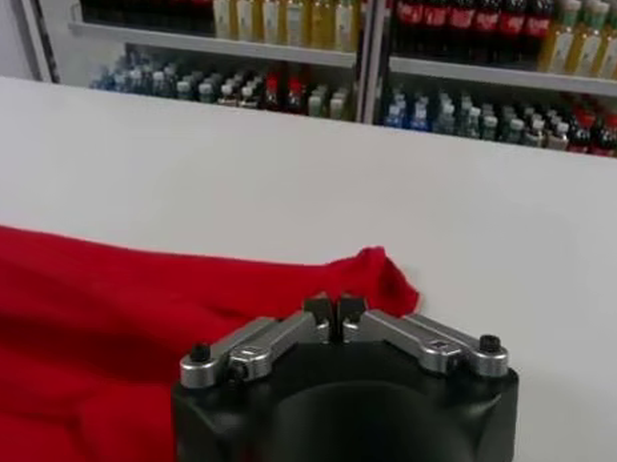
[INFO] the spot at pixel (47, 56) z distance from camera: 1401 mm
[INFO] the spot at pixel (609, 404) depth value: 239 mm
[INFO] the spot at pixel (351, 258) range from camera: 318 mm
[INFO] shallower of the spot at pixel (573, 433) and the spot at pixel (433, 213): the spot at pixel (573, 433)
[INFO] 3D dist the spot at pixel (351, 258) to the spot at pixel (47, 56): 1461 mm
